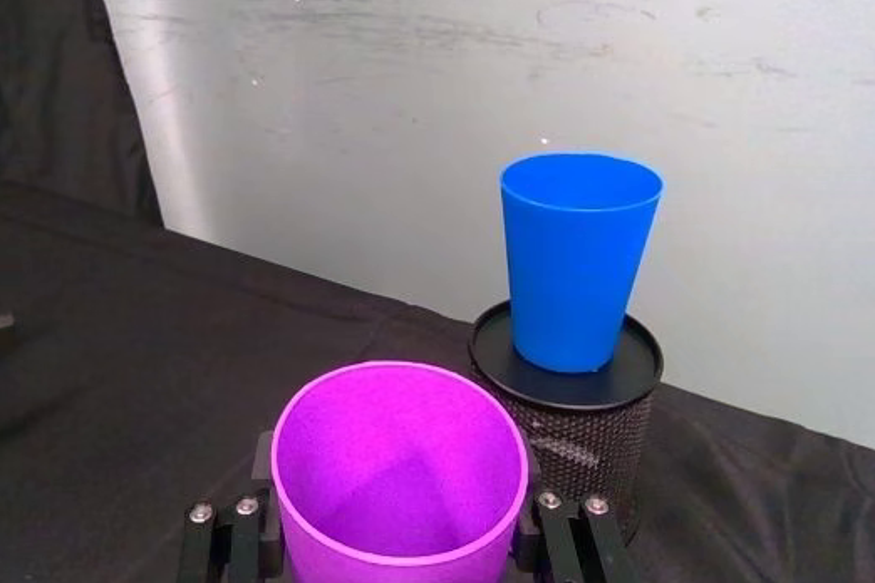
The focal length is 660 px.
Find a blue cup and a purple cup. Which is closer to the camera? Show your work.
Blue cup: at (577, 211), depth ≈ 24.0 cm
Purple cup: at (399, 463), depth ≈ 16.3 cm
Compare the depths: 16.3 < 24.0
Closer: purple cup
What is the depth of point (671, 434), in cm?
37.1
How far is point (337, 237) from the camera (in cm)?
93.5
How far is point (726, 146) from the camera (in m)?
0.603
